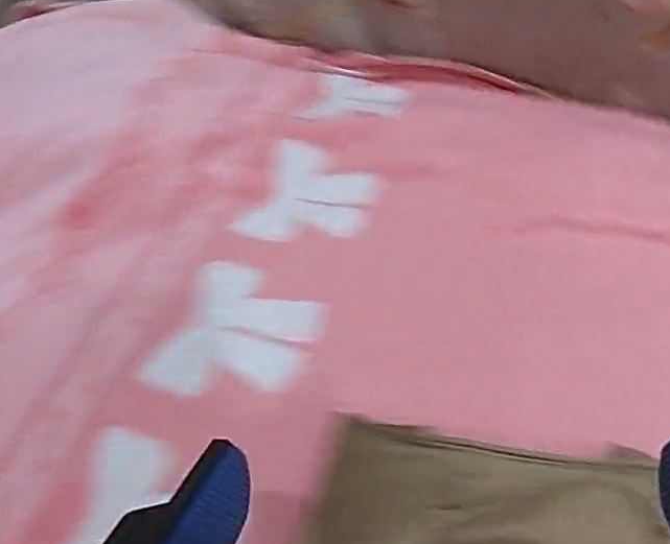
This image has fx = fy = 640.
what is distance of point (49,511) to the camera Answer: Roughly 29.2 cm.
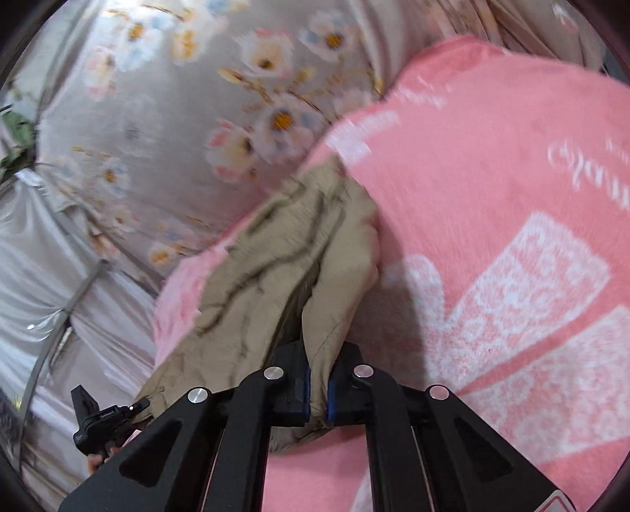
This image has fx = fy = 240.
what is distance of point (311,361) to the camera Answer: Roughly 9.1 cm.
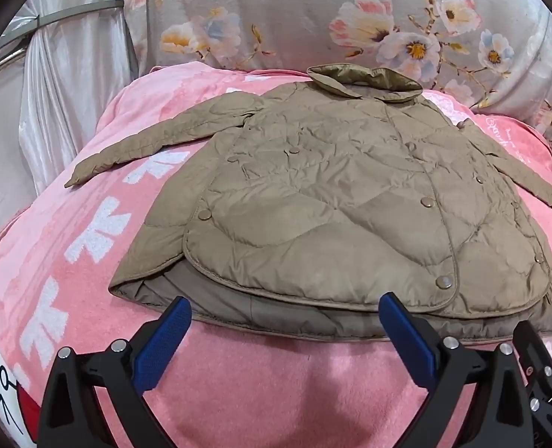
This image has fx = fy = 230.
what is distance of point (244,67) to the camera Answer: Roughly 67.3 cm.
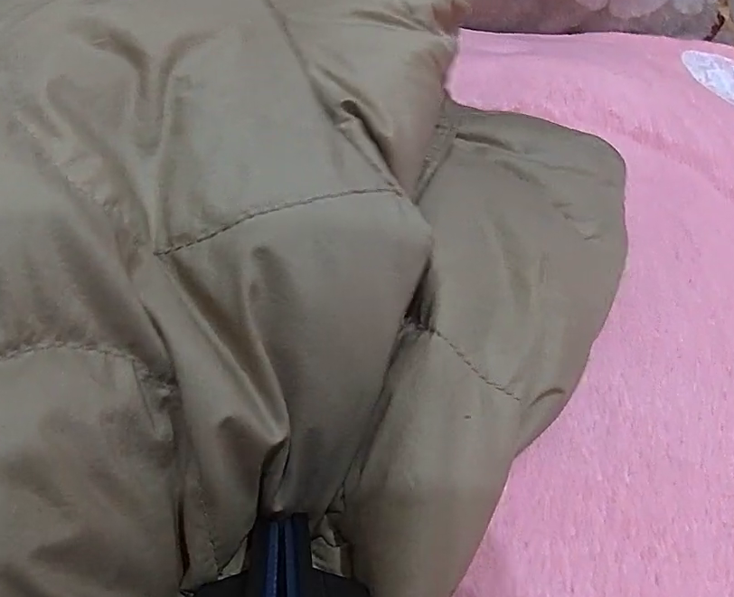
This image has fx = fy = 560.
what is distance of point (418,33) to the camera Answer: Roughly 15.1 cm.
